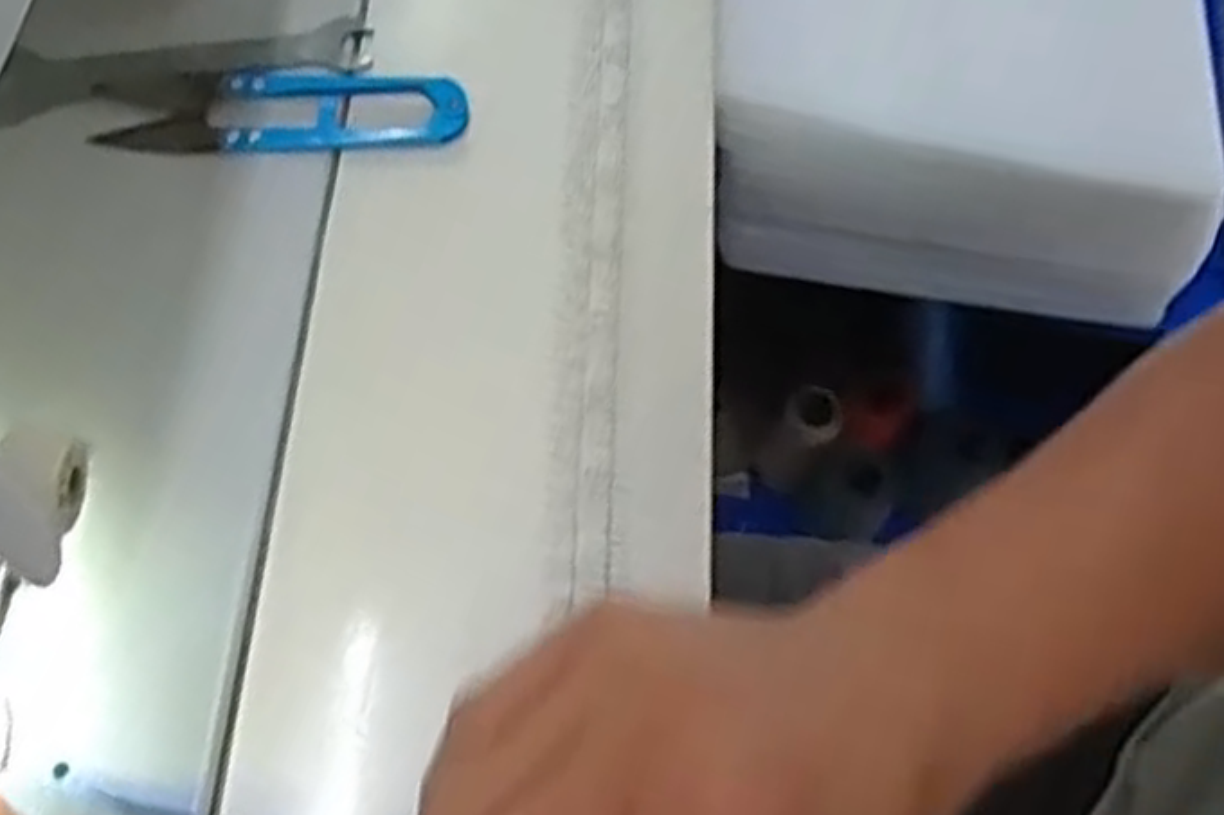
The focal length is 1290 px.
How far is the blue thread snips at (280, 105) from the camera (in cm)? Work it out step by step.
Opposite edges: (93, 137), (465, 134)
Physical size ≈ 12.1 cm
Size in pixels = √((465 − 93)² + (137 − 134)²) = 372 px
Depth = focal length × physical size ÷ size in pixels = 1290 × 12.1 ÷ 372 = 42.0 cm
